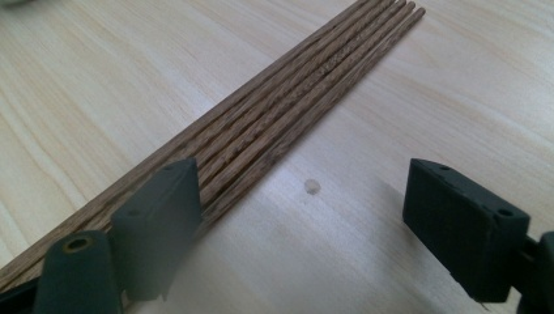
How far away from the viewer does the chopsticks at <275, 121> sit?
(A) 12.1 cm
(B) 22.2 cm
A
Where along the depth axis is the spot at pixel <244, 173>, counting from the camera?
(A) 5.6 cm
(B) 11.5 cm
B
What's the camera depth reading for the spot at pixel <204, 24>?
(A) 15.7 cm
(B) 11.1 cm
A
